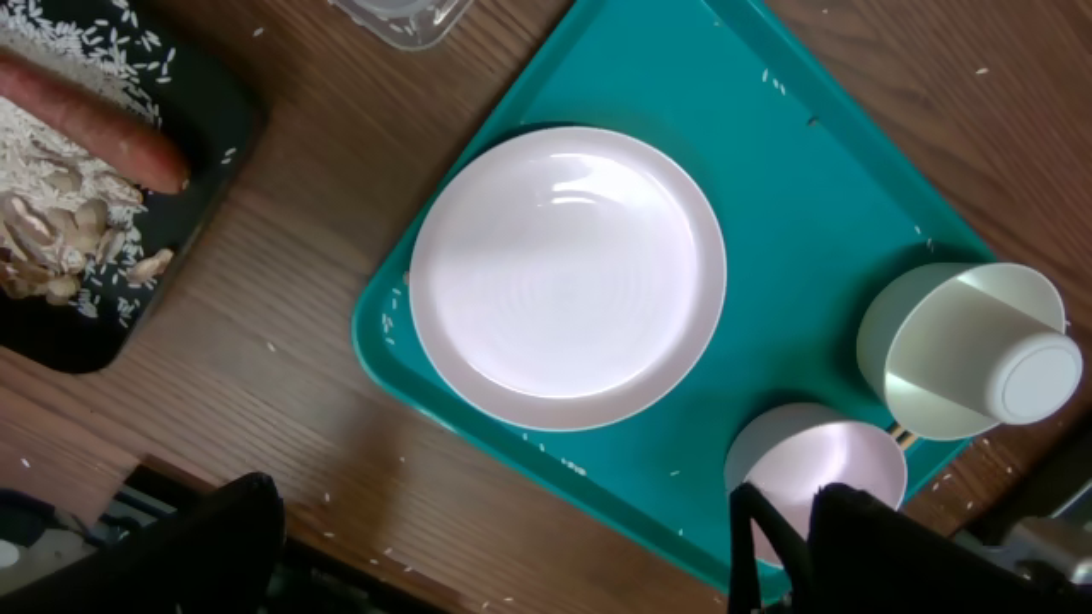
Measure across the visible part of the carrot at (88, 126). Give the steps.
Physical size ≈ 2.4 cm
Opposite edges: (79, 144), (103, 101)
Size in the image = √((103 − 79)² + (144 − 101)²) = 49 px
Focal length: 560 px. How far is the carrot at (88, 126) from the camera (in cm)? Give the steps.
Depth = focal length × physical size / size in the image = 560 × 2.4 / 49 = 27.4 cm
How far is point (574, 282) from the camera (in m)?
0.34
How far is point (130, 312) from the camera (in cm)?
31.2
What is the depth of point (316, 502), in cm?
37.7
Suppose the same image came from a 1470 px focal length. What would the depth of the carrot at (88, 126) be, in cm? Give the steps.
Depth = focal length × physical size / size in the image = 1470 × 2.4 / 49 = 72.0 cm
